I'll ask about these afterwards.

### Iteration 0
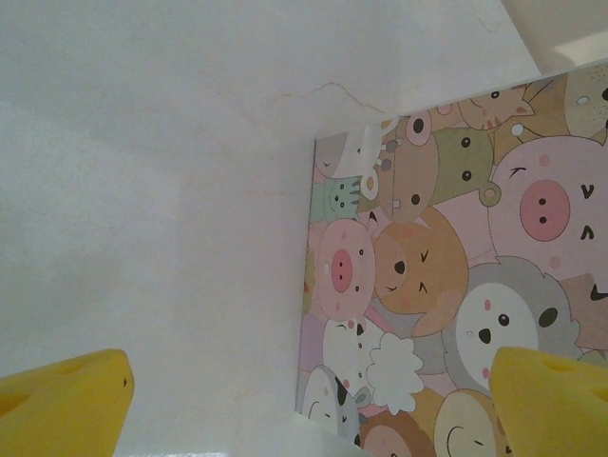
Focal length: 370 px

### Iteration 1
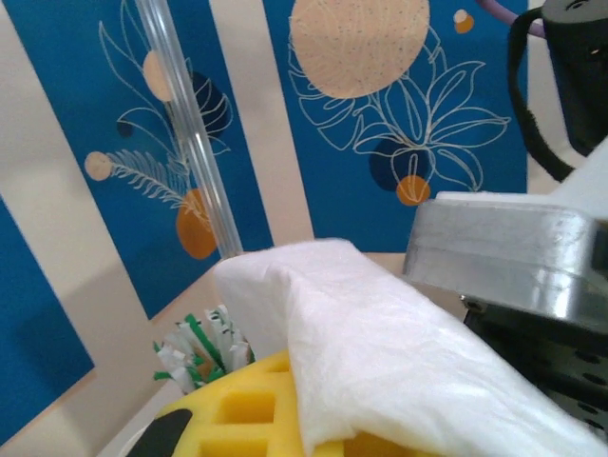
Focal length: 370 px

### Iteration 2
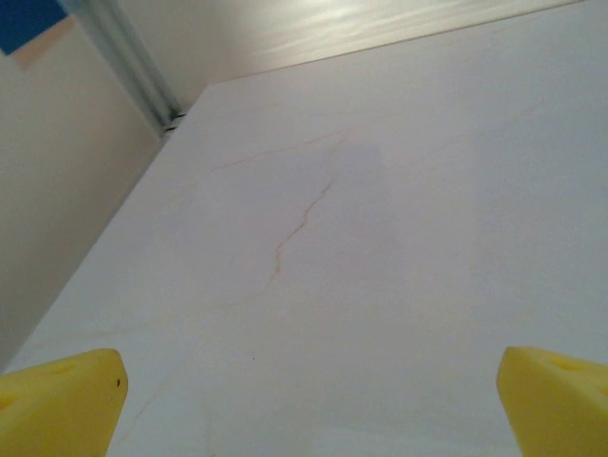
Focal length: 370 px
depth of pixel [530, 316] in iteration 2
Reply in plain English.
It's about 17.1 centimeters away.
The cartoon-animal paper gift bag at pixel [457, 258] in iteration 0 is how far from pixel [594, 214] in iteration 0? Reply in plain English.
Somewhere around 6.0 centimeters.
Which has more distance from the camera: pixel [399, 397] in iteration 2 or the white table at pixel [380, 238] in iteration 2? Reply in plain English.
The more distant is the white table at pixel [380, 238] in iteration 2.
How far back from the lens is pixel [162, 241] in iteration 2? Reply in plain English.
29.6 centimeters, roughly.
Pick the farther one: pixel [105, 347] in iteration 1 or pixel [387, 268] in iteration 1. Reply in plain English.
Farther: pixel [387, 268] in iteration 1
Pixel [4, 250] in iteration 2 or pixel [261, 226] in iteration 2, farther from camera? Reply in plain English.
It's pixel [4, 250] in iteration 2.
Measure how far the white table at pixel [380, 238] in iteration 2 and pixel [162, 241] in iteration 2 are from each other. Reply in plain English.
It comes to 17.3 centimeters.
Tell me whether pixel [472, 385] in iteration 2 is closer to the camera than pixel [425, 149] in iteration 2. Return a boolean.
True
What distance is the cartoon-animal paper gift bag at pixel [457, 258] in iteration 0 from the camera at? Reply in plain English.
That's 19.0 centimeters.
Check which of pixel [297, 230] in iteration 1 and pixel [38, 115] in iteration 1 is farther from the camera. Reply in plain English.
Pixel [297, 230] in iteration 1.
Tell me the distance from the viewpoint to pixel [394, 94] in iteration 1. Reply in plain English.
Roughly 64.8 centimeters.
